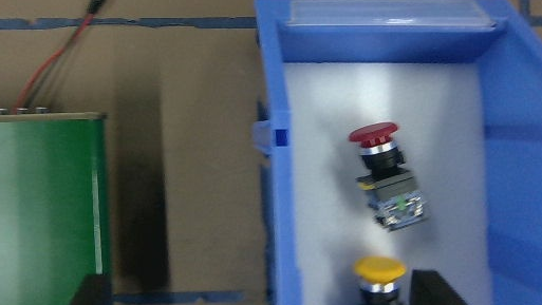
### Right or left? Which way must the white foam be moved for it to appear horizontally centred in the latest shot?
left

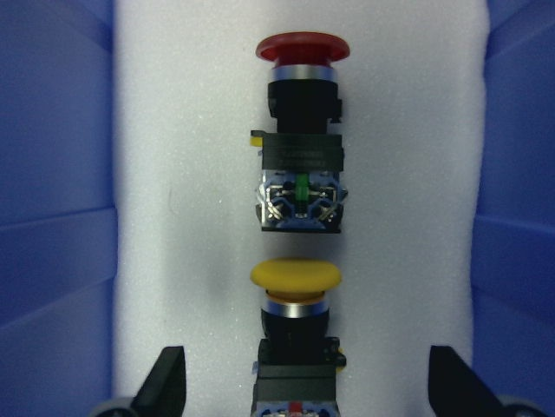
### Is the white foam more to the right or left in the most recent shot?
left

